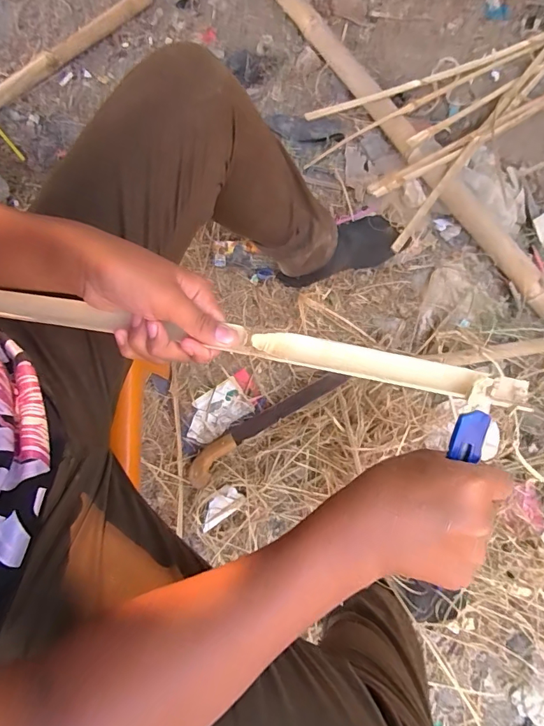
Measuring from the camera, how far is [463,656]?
0.70m

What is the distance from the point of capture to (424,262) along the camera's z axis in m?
0.86

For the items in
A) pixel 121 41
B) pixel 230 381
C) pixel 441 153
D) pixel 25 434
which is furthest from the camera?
pixel 121 41

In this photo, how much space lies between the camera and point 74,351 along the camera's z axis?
0.41m

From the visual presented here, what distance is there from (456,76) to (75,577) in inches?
45.06

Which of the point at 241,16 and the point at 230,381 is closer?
the point at 230,381

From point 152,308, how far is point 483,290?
0.72m

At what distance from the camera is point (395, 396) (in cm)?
76.0

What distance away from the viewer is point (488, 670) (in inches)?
27.29

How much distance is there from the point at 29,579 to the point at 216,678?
0.544ft

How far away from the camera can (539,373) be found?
80.1 centimetres

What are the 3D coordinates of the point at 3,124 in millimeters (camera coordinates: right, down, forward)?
(-565, -501, 873)

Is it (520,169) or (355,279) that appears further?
(520,169)

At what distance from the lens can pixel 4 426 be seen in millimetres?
310

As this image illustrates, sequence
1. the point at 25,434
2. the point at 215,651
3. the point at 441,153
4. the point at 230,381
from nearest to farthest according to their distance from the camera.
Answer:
1. the point at 215,651
2. the point at 25,434
3. the point at 230,381
4. the point at 441,153

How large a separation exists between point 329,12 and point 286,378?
2.925 feet

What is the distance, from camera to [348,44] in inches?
39.03

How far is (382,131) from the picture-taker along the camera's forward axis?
0.92m

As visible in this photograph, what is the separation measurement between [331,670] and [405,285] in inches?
26.58

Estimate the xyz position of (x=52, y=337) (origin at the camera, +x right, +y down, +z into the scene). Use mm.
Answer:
(-208, -25, 402)

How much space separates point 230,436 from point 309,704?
448 mm

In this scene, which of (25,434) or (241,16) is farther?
(241,16)

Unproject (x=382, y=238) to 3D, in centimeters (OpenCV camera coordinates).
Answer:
(19.6, -22.5, 77.9)
